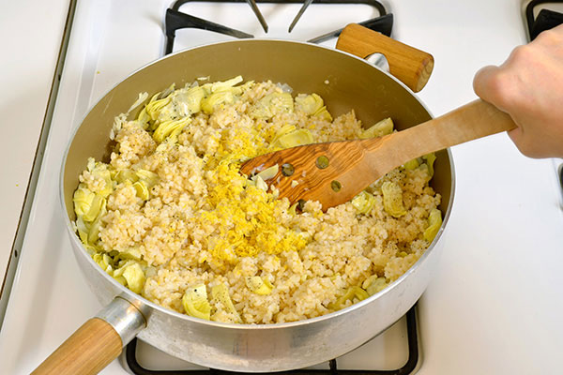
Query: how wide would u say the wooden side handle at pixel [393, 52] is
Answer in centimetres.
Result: 2.5 centimetres
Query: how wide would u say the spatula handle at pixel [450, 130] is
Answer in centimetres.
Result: 2.1 centimetres
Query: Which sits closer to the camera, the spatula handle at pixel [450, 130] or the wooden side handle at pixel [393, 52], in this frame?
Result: the spatula handle
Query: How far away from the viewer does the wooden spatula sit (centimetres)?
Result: 64.0 centimetres
